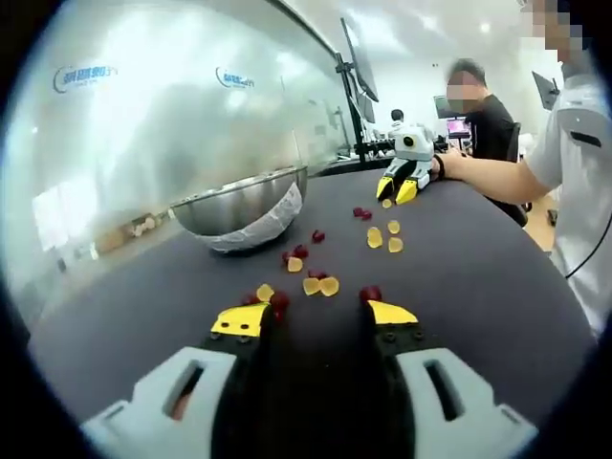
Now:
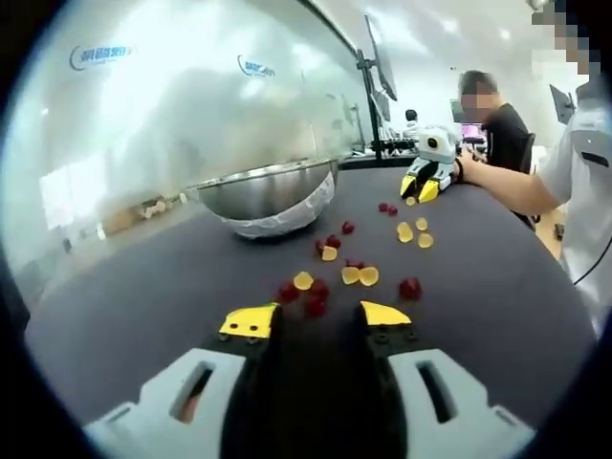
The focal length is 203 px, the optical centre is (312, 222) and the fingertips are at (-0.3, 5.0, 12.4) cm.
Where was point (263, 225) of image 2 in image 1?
[231, 239]
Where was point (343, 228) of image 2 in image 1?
[313, 237]
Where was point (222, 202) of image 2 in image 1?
[195, 219]
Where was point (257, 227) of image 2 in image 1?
[226, 241]
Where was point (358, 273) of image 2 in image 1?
[318, 284]
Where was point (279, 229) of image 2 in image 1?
[249, 243]
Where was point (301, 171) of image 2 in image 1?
[266, 183]
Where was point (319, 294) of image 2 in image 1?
[279, 306]
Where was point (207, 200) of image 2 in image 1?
[182, 218]
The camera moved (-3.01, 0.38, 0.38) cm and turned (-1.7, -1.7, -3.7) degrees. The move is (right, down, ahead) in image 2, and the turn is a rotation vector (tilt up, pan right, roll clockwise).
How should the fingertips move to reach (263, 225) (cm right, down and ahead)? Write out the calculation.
In image 1: (231, 239)
Lens distortion: too large to triangulate
Depth ≈ 21.6 cm
Right of the camera = (x − centre x) × depth / focal length = (263 − 312) × 21.6 / 203 = -5.2 cm
Down from the camera = (y − centre y) × depth / focal length = (225 − 222) × 21.6 / 203 = 0.3 cm
Offset = (right, down, depth) − fingertips = (-5.2, 0.3, 21.6) − (-0.3, 5.0, 12.4) = (-4.9, -4.7, 9.2) cm
If I closed now, would that point be between the fingertips? no
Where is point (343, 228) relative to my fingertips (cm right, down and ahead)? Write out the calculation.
In image 1: (313, 237)
Lens distortion: small
With the camera's turn undone = (313, 237) rotated by (1.7, 1.7, 3.7) degrees = (318, 231)
Shift in x = 318 − 343 = -25 px
Pixels from centre = 318 − 312 = 6 px
Depth = (focal length × move right − pixels from centre × move ahead) / shift = (203 × (-3.01) − 6 × 0.38) / (-25) = (-611.03 − 2.28) / (-25) = -613.31 / (-25) = 24.5 cm
Right of the camera ≈ 3.9 cm
Down from the camera ≈ 0.6 cm
Offset = (right, down, depth) − fingertips = (3.9, 0.6, 24.5) − (-0.3, 5.0, 12.4) = (4.2, -4.4, 12.1) cm
If I closed now, would that point be between the fingertips? no
